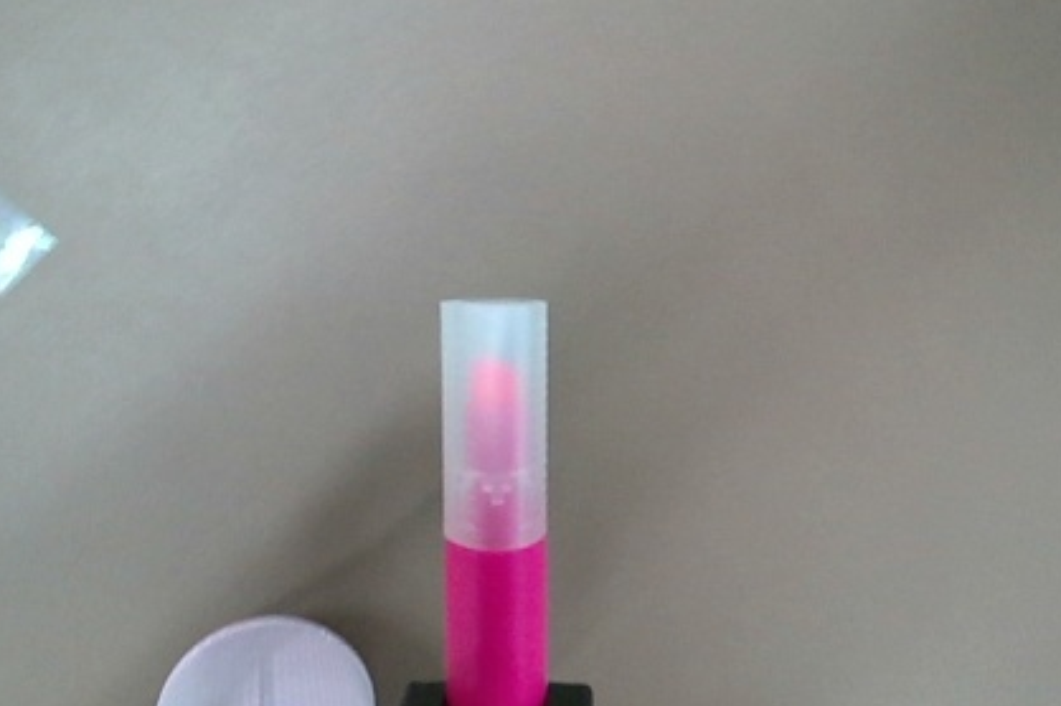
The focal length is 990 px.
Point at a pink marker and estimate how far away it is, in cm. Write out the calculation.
Location: (493, 341)
Endpoints: (448, 636), (547, 635)
Apparent span = √((547 − 448)² + (636 − 635)²) = 99 px
Real span ≈ 1.5 cm
Distance = focal length × real span / apparent span = 990 × 1.5 / 99 = 15.0 cm
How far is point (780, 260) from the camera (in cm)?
42.1
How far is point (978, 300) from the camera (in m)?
0.452
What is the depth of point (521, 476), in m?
0.144
